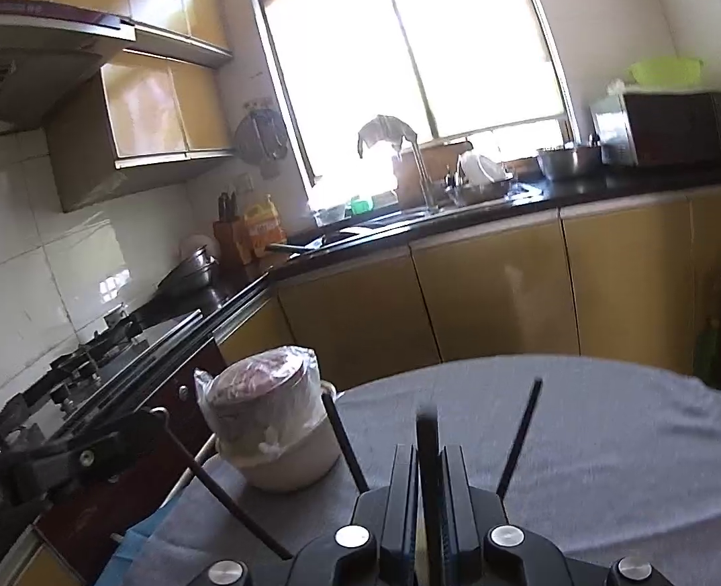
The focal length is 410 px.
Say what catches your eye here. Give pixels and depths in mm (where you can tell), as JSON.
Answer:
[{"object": "dark flat handle", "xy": [426, 445]}, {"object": "round table", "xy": [650, 478], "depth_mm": 301}]

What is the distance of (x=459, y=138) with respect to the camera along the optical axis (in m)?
1.561

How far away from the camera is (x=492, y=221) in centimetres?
104.8

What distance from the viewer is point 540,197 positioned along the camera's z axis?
40.97 inches

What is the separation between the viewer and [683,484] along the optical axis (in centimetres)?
27.2

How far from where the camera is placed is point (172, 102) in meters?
1.277

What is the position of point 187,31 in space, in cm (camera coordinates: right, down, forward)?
(-68.1, -99.2, 122.9)

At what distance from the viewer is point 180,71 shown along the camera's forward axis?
1.328 meters

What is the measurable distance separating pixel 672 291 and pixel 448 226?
2.308 ft

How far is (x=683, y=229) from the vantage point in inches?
35.66

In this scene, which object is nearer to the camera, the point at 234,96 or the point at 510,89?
the point at 510,89

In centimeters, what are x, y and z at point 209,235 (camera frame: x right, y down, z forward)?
(-68.8, -27.0, 178.3)

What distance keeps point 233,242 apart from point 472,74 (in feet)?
3.887

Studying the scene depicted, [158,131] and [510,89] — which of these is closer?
[158,131]

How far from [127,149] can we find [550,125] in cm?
153.3

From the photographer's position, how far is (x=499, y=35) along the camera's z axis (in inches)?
54.96

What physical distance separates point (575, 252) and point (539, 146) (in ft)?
2.346
